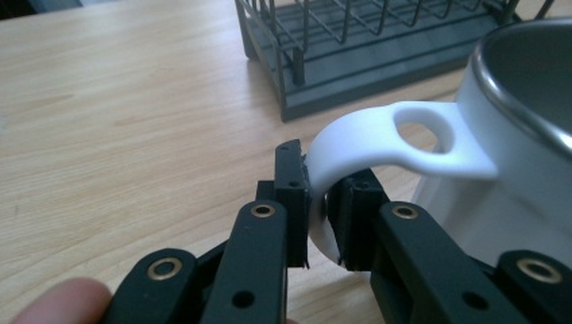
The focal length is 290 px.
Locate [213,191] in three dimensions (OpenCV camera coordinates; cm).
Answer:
(-4.4, 1.7, 17.8)

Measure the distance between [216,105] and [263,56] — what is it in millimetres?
53

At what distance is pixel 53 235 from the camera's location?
16.4 cm

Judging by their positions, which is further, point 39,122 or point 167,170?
point 39,122

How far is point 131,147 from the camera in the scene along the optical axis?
0.20 m

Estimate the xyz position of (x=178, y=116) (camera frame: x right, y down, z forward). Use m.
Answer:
(-0.082, -0.035, 0.222)

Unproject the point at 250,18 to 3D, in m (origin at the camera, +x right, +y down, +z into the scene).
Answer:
(-0.028, -0.110, 0.223)

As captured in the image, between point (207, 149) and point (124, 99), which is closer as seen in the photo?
point (207, 149)

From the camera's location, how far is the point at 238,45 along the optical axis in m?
0.28

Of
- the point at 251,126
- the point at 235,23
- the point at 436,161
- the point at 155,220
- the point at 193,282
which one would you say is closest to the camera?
the point at 193,282

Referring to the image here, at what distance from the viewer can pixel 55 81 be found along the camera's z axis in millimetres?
261

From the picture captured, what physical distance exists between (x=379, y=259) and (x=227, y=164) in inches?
5.21

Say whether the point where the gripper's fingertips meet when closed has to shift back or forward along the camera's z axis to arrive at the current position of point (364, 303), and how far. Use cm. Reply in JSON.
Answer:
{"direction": "forward", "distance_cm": 2.4}

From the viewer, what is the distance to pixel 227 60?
26.8cm

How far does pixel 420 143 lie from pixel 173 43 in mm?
249

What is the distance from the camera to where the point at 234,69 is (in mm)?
258

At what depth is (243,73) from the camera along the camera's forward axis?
25.4 centimetres

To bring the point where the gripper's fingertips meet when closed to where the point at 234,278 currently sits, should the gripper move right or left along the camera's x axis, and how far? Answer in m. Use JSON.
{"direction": "left", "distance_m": 0.019}

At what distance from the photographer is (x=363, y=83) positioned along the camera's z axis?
21.0 centimetres

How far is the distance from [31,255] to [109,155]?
0.07 metres

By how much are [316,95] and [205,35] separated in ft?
0.54

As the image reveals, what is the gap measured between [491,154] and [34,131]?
0.935 ft

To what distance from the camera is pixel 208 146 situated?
7.93 inches

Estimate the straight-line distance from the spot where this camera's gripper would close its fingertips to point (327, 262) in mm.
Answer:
62

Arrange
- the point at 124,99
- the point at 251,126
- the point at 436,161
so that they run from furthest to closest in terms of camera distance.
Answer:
the point at 124,99
the point at 251,126
the point at 436,161

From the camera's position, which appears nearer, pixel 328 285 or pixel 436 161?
pixel 436 161

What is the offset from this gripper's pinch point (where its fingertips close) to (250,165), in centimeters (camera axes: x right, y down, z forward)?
(-3.3, 0.0, 7.8)
